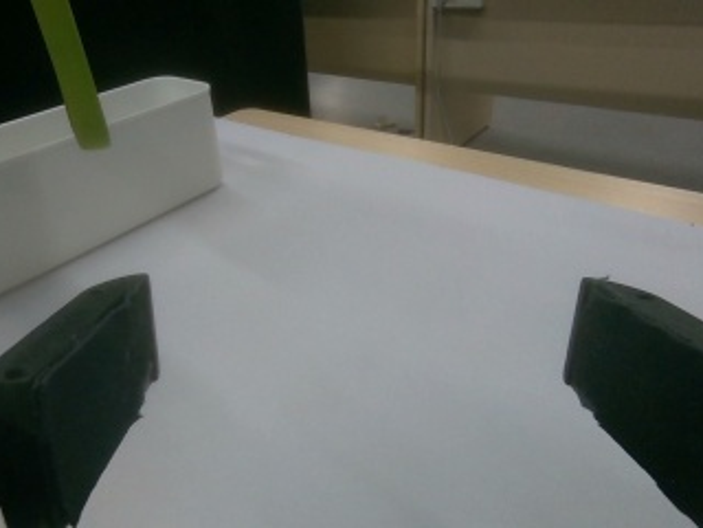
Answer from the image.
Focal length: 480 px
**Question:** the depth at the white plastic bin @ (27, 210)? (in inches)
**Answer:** 12.9

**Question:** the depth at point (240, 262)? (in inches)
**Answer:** 14.0

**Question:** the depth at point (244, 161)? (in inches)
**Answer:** 19.9

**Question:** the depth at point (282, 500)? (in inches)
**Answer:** 8.1

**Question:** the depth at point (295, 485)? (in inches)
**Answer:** 8.4

